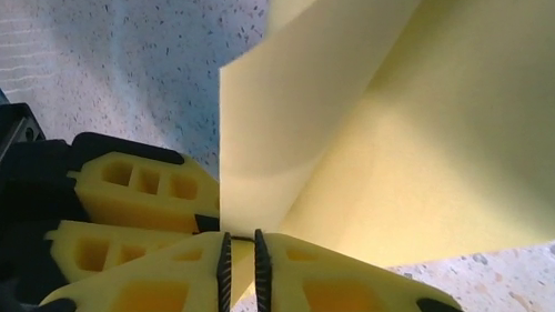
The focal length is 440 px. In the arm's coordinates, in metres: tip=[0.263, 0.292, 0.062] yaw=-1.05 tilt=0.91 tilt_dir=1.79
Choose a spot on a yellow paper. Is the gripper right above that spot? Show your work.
Yellow paper: at (458, 154)
Spot straight below the gripper: (386, 184)
Gap right in the image ≈ 0.020 m
Gap up in the image ≈ 0.015 m
Image right, in the arm's axes = (cos(yaw), sin(yaw)) = (cos(-1.05), sin(-1.05)) = (0.498, -0.867)
Image up, in the arm's axes = (-sin(yaw), cos(yaw)) = (0.867, 0.498)
Move = gap right · image right + gap up · image up = 0.020 · (0.498, -0.867) + 0.015 · (0.867, 0.498) = (0.023, -0.010) m
Goal = tip + move = (0.263, 0.292) + (0.023, -0.010) = (0.286, 0.282) m
Distance to move = √(0.023² + (-0.010)²) = 0.025 m
Lined up (within 0.02 m)? 0.025 ≥ 0.02, so no
